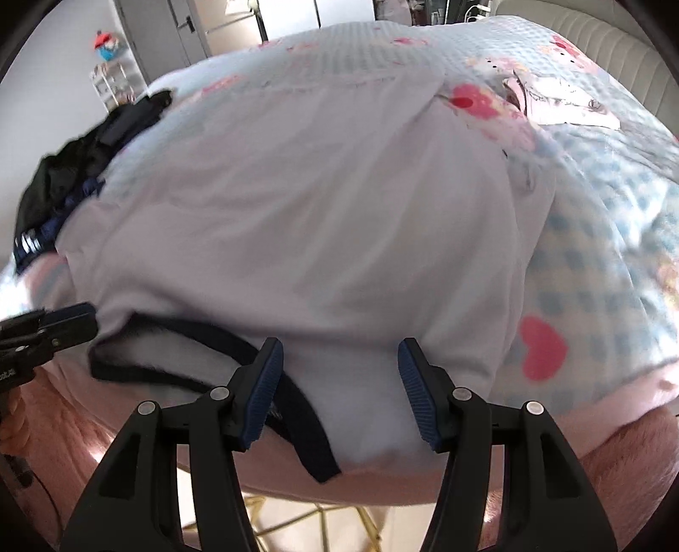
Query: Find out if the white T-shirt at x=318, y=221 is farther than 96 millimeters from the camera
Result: Yes.
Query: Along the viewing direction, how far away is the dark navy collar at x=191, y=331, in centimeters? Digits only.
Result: 13.0
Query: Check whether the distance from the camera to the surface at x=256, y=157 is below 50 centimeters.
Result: Yes.
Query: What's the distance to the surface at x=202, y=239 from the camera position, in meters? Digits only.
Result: 0.163
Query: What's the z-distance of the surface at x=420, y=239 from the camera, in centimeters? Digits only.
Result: 13.1
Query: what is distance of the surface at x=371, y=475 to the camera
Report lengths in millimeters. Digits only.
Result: 91
